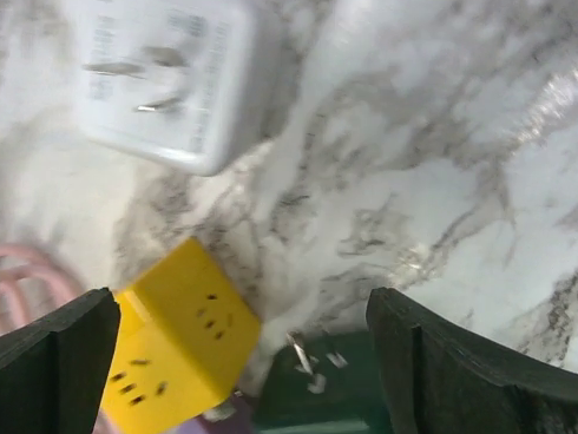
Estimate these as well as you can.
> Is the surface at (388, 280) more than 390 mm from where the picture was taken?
no
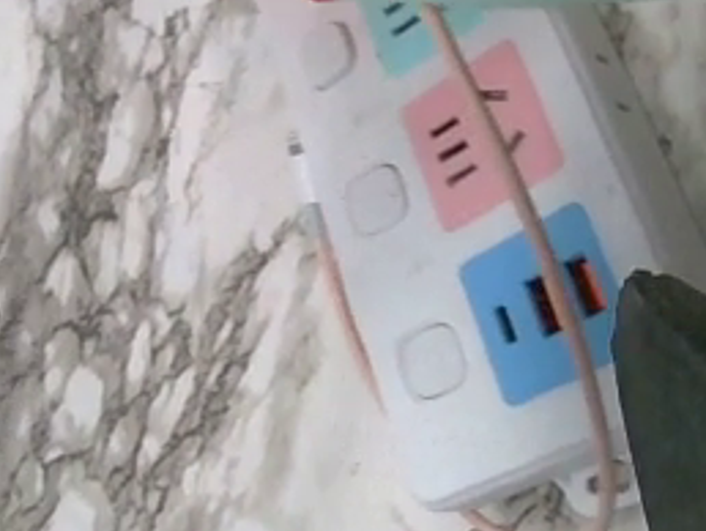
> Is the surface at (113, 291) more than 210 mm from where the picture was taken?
yes
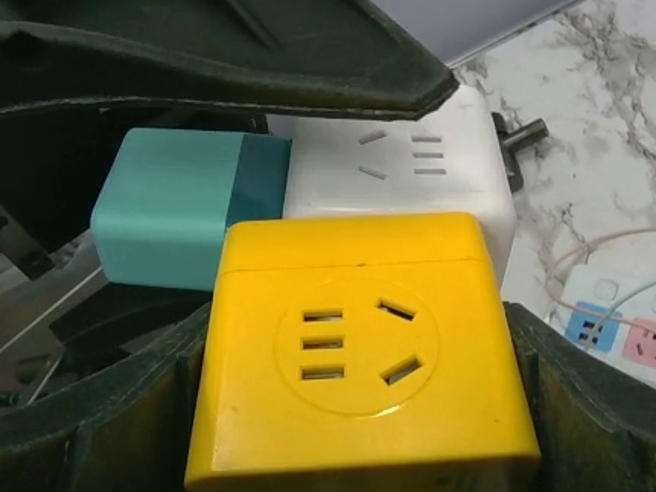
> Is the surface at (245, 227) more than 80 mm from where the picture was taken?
yes
